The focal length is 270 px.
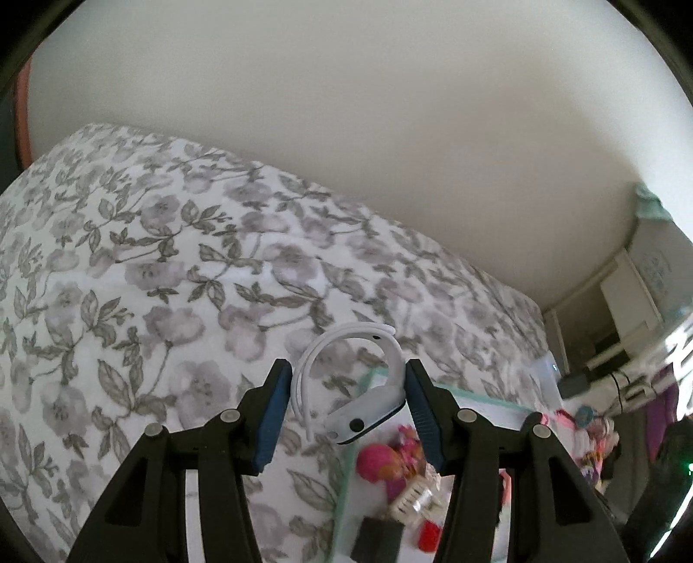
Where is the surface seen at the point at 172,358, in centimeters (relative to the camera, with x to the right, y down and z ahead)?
(-16.2, 5.7, 20.7)

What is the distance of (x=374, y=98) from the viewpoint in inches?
13.13

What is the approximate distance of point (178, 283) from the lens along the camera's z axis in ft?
0.81

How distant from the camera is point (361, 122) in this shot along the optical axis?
0.37 meters

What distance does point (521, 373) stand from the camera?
1.230 ft

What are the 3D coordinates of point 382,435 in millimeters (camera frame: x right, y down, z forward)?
(38, 139, 243)

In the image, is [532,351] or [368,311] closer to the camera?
[368,311]

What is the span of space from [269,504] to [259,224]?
0.32m

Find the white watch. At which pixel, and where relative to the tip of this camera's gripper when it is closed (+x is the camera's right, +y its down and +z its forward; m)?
[362, 418], offset (0.007, 0.014, -0.032)

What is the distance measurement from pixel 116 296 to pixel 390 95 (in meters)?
0.46

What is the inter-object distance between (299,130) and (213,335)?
0.36 m

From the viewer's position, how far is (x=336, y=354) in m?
0.28

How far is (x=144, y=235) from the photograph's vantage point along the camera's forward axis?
257mm

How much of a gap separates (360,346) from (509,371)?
0.881 ft

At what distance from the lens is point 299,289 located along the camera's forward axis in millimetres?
303

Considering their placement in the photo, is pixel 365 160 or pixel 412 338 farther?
pixel 365 160

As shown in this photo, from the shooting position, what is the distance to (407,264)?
1.310 feet

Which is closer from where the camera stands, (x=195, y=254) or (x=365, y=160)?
(x=195, y=254)
